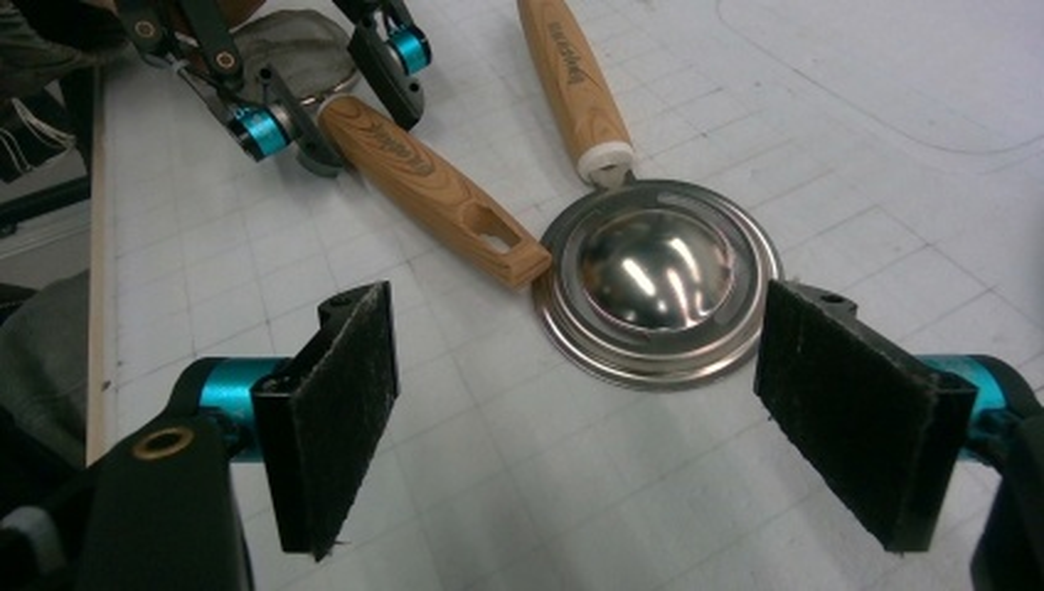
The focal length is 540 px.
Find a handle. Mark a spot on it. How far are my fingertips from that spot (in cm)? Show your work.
Where the fingertips would meet: pixel (565, 325), depth ~ 11.2 cm
Handle: pixel (419, 178), depth ~ 17.2 cm
Forward = object depth - fingertip depth = 17.2 - 11.2 = 6.0 cm
Right of the fingertips ~ -4.2 cm
Down from the fingertips ~ -4.4 cm
Distance = sqrt(forward**2 + right**2 + down**2) = sqrt(6.0**2 + (-4.2)**2 + (-4.4)**2) = 8.5 cm
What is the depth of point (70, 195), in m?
1.24
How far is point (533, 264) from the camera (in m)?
0.15
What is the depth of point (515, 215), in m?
0.19
